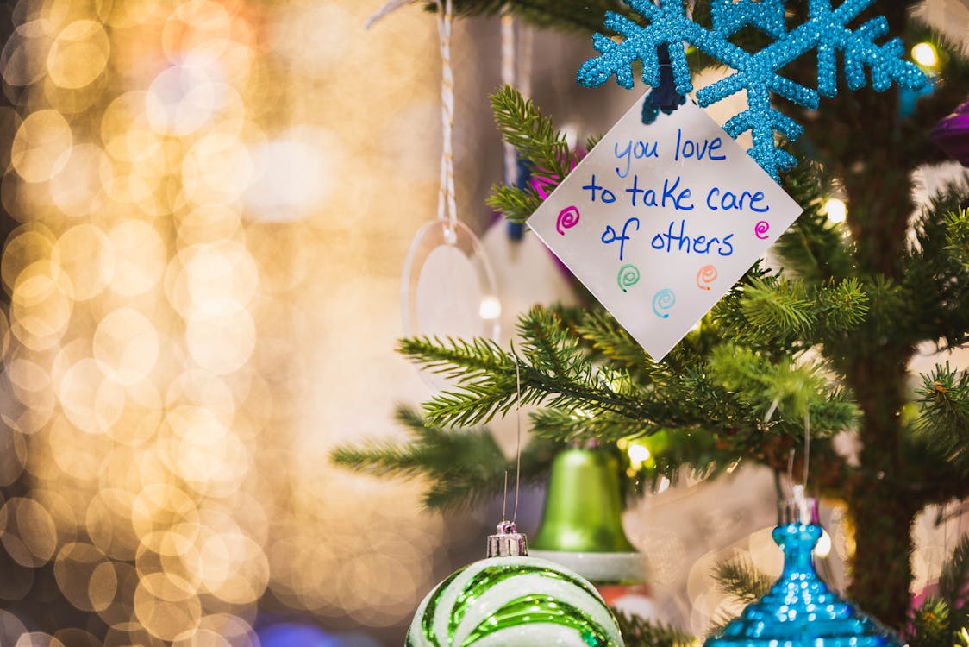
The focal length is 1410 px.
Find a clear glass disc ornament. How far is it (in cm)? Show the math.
Location: (448, 287)
Opposite edges: (439, 221), (443, 382)
Size in pixels = √((443 - 439)² + (382 - 221)²) = 161 px
True size ≈ 7.4 cm
Distance from the camera = focal length × true size / size in pixels = 1410 × 7.4 / 161 = 64.8 cm
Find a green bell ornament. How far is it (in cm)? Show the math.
Location: (591, 529)
Opposite edges: (562, 451), (626, 612)
Size in pixels = √((626 - 562)² + (612 - 451)²) = 173 px
True size ≈ 8.0 cm
Distance from the camera = focal length × true size / size in pixels = 1410 × 8.0 / 173 = 65.2 cm
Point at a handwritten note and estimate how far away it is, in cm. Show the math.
Location: (664, 221)
Opposite edges: (577, 275), (755, 163)
Size in pixels = √((755 - 577)² + (275 - 163)²) = 210 px
True size ≈ 7.8 cm
Distance from the camera = focal length × true size / size in pixels = 1410 × 7.8 / 210 = 52.4 cm
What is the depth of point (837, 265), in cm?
56.7
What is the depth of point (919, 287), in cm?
56.0
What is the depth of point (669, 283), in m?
0.520
